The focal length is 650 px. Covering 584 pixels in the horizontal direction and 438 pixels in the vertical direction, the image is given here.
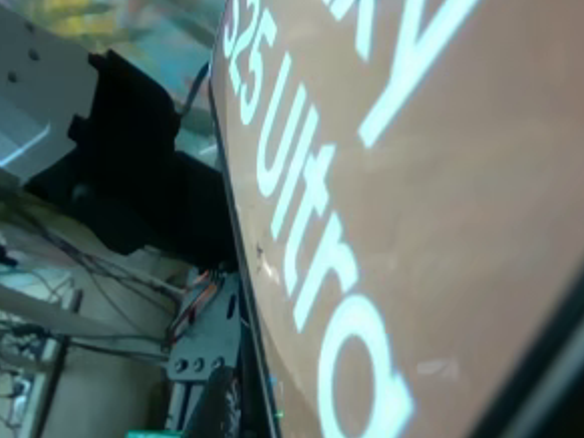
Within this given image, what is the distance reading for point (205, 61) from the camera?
46.96 inches

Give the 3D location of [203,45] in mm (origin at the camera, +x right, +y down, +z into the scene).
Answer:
(-160, -314, 1151)

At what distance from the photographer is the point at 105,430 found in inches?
77.51

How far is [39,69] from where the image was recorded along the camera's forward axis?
0.311 metres

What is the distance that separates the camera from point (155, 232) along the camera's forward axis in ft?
1.221

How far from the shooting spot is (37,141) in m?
0.311

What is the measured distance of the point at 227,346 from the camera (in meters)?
0.398

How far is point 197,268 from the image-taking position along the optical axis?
0.414 meters

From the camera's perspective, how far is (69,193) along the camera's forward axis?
33.1 centimetres

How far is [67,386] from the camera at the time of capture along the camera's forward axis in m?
2.238

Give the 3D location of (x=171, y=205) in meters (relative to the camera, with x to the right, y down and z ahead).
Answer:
(-0.070, -0.008, 0.373)

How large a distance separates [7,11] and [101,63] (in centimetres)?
5.5

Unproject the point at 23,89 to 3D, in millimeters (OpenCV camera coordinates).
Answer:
(-129, -62, 301)

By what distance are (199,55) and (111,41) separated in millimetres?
172
